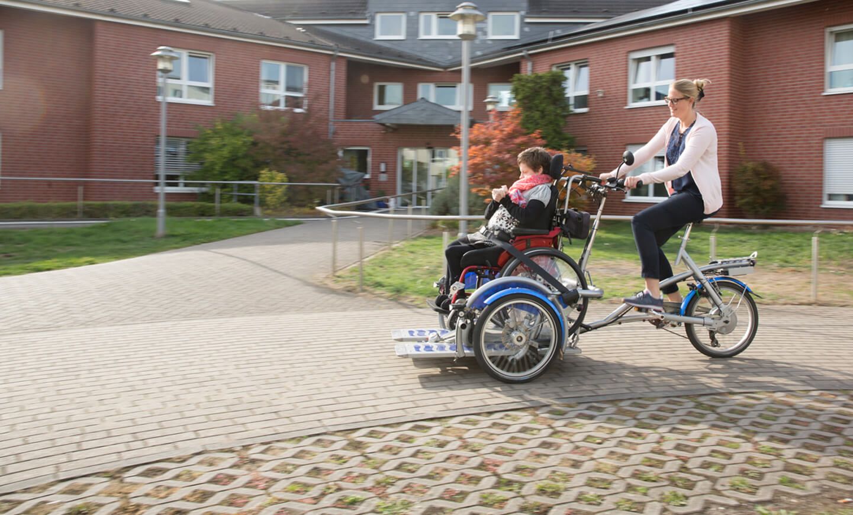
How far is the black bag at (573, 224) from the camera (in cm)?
565.2
